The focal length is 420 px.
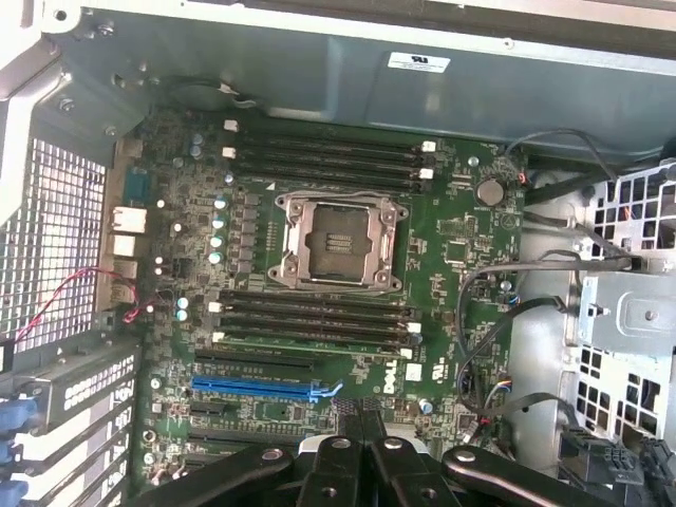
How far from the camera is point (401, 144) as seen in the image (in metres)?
0.32

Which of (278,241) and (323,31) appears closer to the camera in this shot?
(323,31)

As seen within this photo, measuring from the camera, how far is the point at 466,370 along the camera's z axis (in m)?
0.33

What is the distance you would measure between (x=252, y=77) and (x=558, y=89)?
0.586 feet

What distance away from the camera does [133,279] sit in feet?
1.01

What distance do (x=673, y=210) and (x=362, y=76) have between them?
0.22 m

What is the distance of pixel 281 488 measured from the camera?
8.8 cm

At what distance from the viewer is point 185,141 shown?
0.32m

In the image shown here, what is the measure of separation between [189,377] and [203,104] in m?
0.21

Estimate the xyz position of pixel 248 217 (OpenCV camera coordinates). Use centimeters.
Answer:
(-6.7, -3.2, 31.8)

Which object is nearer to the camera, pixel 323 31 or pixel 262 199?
pixel 323 31

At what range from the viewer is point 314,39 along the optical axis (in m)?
0.20

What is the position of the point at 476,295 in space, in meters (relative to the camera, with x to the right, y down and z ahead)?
(0.110, 0.029, 0.328)

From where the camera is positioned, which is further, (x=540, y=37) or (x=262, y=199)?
(x=262, y=199)

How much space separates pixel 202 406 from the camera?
315 millimetres

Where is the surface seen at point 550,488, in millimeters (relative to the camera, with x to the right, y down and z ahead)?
(42, 45, 81)

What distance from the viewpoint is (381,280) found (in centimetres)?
32.0

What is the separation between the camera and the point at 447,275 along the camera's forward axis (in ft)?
1.08

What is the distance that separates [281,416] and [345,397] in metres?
0.05

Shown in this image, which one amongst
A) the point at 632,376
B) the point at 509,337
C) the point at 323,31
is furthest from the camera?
the point at 509,337

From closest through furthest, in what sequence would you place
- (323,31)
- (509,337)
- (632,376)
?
(323,31) → (632,376) → (509,337)

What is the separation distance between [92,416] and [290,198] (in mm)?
198

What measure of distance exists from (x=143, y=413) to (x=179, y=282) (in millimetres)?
106
